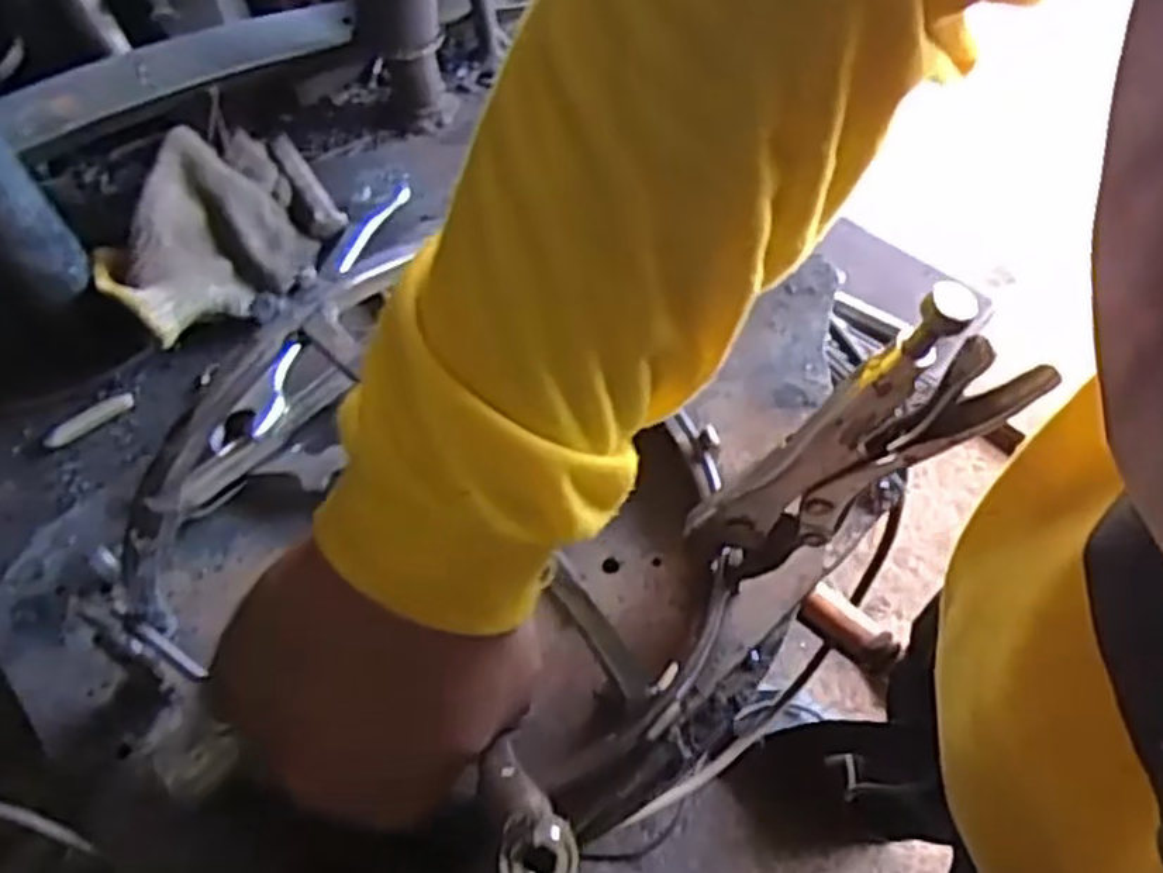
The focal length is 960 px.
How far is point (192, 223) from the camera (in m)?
0.503
